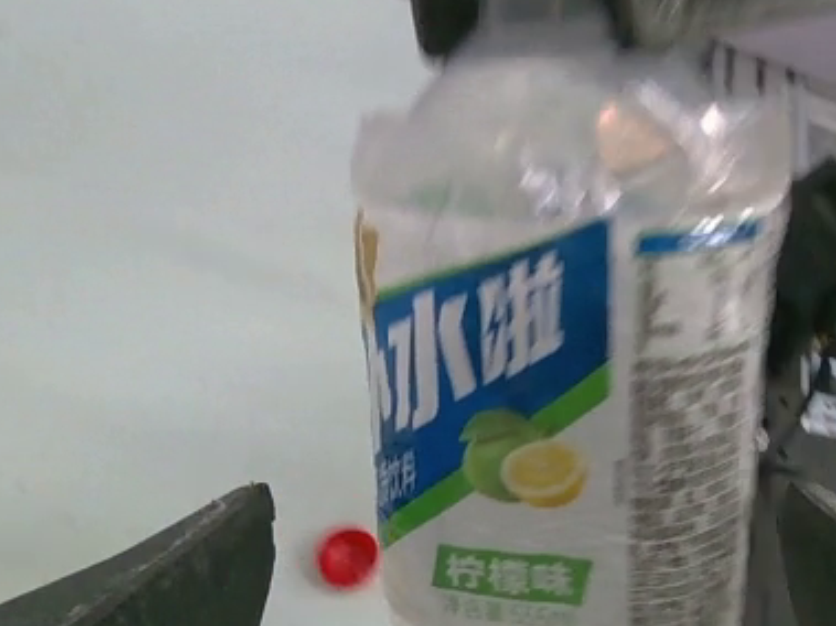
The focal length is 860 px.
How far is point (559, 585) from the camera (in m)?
0.132
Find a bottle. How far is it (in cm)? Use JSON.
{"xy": [570, 221], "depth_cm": 11.2}
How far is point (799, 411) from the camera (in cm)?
58.3
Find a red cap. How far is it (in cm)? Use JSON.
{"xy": [349, 547], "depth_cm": 46.0}
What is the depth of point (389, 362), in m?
0.131
